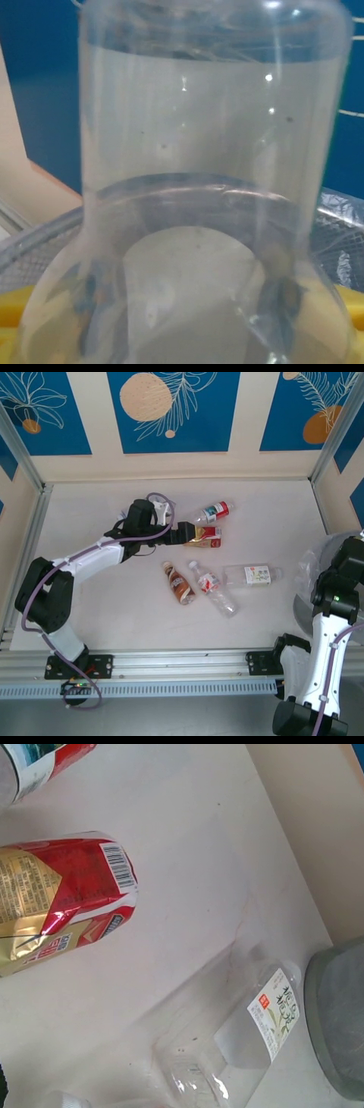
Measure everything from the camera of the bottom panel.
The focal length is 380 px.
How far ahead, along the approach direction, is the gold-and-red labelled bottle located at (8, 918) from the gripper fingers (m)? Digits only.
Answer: 0.102
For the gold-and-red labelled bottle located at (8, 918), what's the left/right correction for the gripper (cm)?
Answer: 8.8 to the left
